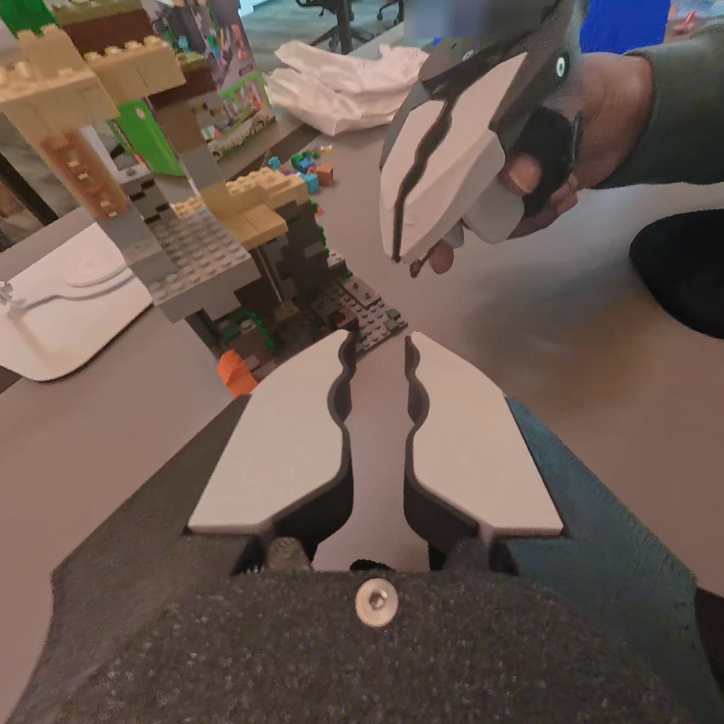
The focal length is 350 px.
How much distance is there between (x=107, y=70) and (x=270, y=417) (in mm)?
161

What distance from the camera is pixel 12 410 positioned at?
0.267 m

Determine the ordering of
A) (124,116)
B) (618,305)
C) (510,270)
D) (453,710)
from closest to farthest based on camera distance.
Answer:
(453,710), (618,305), (510,270), (124,116)

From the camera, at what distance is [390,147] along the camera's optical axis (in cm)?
17.6

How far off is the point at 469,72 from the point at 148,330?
286 mm

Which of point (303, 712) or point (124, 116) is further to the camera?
point (124, 116)

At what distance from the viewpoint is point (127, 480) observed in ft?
0.726

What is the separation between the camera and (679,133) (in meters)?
0.189

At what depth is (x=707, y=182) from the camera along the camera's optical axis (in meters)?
0.220

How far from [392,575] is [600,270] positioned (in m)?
0.304

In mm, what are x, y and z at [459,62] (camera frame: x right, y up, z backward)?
(46, 140, -160)

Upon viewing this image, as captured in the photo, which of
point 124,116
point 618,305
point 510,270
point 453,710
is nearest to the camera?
point 453,710

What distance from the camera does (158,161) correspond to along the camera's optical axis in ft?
1.476

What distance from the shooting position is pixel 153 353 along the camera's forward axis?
0.929 feet

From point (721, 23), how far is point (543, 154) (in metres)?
0.165

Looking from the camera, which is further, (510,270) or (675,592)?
(510,270)

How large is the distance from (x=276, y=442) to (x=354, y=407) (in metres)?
0.149

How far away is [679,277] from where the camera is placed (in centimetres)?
23.2

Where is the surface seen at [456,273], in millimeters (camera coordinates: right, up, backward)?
(81, 75, -289)

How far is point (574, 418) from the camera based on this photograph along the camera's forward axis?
0.662ft

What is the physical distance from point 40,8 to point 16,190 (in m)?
1.850

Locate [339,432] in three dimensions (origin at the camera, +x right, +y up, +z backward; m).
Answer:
(-0.005, -0.016, -0.083)

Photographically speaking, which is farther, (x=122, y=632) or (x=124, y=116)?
(x=124, y=116)
